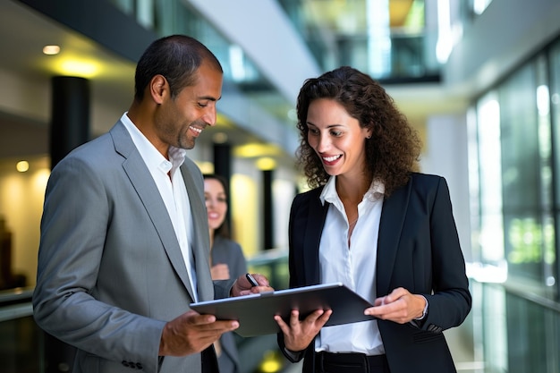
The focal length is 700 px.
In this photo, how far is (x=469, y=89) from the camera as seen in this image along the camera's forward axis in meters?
14.1

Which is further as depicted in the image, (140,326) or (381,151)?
(381,151)

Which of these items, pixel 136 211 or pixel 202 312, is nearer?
pixel 202 312

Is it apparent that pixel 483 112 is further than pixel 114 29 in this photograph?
Yes

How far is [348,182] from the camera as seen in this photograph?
2645mm

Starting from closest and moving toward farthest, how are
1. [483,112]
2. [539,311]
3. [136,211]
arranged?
1. [136,211]
2. [539,311]
3. [483,112]

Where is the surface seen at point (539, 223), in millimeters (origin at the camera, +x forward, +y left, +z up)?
(10133, -3767, -532)

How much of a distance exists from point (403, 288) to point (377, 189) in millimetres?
465

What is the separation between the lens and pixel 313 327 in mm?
2096

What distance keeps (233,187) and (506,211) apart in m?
7.11

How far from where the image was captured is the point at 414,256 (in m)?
2.37

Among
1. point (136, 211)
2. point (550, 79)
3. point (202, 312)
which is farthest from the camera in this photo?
point (550, 79)

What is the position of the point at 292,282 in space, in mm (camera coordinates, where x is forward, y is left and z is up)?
(2619, -49, -359)

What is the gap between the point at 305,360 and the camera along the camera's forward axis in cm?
250

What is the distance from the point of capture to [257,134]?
1267cm

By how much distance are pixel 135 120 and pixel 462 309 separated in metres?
1.25

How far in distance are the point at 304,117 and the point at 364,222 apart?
523 mm

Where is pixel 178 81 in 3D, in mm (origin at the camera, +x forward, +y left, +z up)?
(2248, 327, 337)

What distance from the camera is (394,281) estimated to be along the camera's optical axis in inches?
92.7

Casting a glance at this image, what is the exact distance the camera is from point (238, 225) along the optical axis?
18.5 metres

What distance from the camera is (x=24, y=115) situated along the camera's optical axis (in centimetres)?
750

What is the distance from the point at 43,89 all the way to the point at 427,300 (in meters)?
6.42

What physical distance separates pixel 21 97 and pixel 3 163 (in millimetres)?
2777
